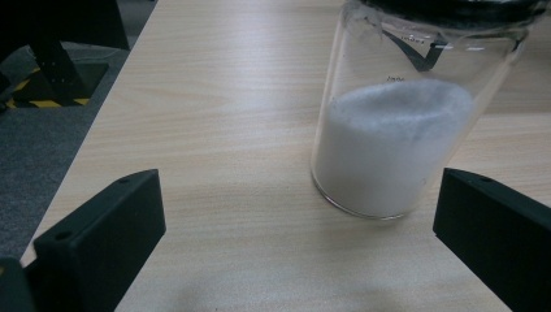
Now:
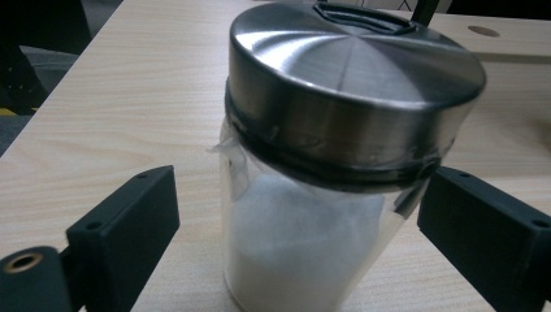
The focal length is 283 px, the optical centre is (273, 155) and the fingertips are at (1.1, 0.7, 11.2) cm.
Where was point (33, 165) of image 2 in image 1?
[132, 106]
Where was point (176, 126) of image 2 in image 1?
[242, 75]
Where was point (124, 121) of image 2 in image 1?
[196, 73]
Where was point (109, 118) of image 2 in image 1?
[183, 72]
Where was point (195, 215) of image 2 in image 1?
[270, 140]
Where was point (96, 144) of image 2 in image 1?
[178, 91]
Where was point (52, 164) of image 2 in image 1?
[147, 104]
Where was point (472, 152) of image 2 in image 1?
[523, 93]
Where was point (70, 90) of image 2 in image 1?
[145, 50]
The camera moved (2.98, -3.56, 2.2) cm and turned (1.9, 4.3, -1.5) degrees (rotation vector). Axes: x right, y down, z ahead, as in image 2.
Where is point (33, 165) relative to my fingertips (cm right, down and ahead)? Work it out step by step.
Same point in image 1: (132, 106)
Lens distortion: small
Without the rotation = (132, 106) rotated by (-1.9, -4.3, 1.5) degrees = (107, 110)
Parallax in x = 107 − 33 = 74 px
Pixels from centre = 107 − 273 = -166 px
Depth = (focal length × move right − pixels from centre × move ahead) / parallax = (283 × 2.98 − (-166) × 2.2) / 74 = (843.34 − (-365.2)) / 74 = 1208.54 / 74 = 16.3 cm
Right of the camera ≈ -14.1 cm
Down from the camera ≈ 0.6 cm
From the fingertips = (right, down, depth) − fingertips = (-14.1, 0.6, 16.3) − (1.1, 0.7, 11.2) = (-15.2, -0.1, 5.1) cm
Would the fingertips close on that exact spot? no
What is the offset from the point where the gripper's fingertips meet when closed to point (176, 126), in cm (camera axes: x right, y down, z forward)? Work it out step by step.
Same point in image 1: (242, 75)
Lens distortion: small
Without the rotation = (242, 75) rotated by (-1.9, -4.3, 1.5) degrees = (223, 83)
Parallax in x = 223 − 176 = 47 px
Pixels from centre = 223 − 273 = -50 px
Depth = (focal length × move right − pixels from centre × move ahead) / parallax = (283 × 2.98 − (-50) × 2.2) / 47 = (843.34 − (-110)) / 47 = 953.34 / 47 = 20.3 cm
Right of the camera = (x − centre x) × depth / focal length = (176 − 273) × 20.3 / 283 = -7.0 cm
Down from the camera = (y − centre y) × depth / focal length = (126 − 155) × 20.3 / 283 = -2.1 cm
From the fingertips = (right, down, depth) − fingertips = (-7.0, -2.1, 20.3) − (1.1, 0.7, 11.2) = (-8.1, -2.8, 9.1) cm
Would the fingertips close on that exact spot? no
